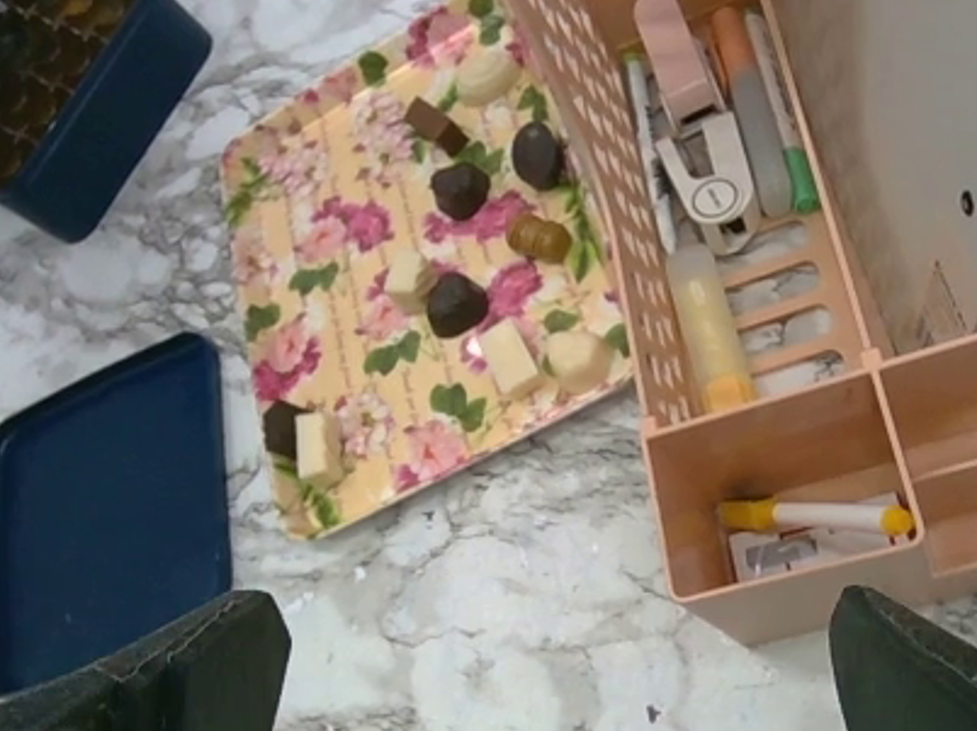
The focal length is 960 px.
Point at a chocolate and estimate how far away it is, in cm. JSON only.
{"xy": [455, 304], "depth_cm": 48.3}
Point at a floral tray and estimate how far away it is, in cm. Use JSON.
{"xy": [326, 190], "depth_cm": 57.4}
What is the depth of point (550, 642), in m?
0.43
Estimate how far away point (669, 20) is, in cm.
45.7
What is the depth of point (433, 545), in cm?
46.8
